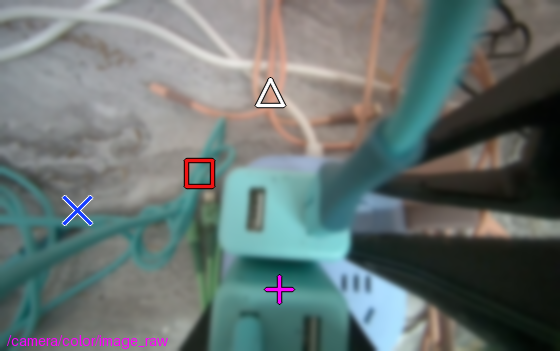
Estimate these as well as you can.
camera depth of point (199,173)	13 cm
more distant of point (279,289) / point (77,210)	Point (77,210)
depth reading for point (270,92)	14 cm
